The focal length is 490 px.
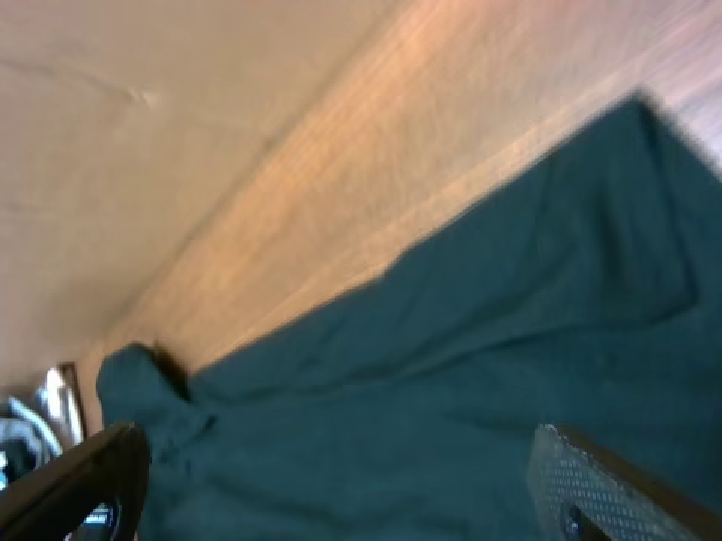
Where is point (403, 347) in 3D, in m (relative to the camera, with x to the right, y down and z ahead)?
(0.026, 0.048, 0.306)

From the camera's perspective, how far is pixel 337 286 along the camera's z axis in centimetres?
35.2

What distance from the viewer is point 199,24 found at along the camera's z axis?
0.29 m

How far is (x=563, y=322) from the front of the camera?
0.794 ft

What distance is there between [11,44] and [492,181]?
27.8 cm

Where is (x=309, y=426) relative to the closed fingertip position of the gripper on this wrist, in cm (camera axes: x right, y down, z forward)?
(-3.4, 8.1, 26.4)

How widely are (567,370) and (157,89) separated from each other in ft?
1.00

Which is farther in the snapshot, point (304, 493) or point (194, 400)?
point (194, 400)

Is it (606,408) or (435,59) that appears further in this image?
(435,59)

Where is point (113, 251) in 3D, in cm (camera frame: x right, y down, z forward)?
(-25.1, -1.9, 48.1)

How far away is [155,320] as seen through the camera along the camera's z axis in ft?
1.80

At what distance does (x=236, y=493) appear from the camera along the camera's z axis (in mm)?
411

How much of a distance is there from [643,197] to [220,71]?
0.27 metres

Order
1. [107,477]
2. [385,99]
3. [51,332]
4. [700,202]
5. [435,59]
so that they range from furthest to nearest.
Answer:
[51,332] → [385,99] → [435,59] → [700,202] → [107,477]

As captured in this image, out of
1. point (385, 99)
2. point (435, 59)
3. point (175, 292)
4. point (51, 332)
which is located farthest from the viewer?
point (51, 332)

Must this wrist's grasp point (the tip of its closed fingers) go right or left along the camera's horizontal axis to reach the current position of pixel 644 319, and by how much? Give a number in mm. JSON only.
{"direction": "right", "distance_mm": 129}

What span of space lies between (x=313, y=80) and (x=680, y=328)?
286 mm

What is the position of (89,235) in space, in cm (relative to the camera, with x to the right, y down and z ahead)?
(-25.3, -3.3, 44.0)

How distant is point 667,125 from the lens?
0.22 m

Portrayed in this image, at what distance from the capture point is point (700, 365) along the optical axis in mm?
204

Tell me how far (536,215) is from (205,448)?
0.35 meters

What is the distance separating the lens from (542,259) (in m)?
0.25

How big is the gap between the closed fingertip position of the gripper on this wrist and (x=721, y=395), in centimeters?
18.1

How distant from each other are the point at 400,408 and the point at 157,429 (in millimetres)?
286

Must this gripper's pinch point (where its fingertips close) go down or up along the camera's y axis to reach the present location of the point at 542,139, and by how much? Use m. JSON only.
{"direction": "up", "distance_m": 0.103}

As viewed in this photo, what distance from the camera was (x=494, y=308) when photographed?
0.27 metres

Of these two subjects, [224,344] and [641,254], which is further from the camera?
[224,344]
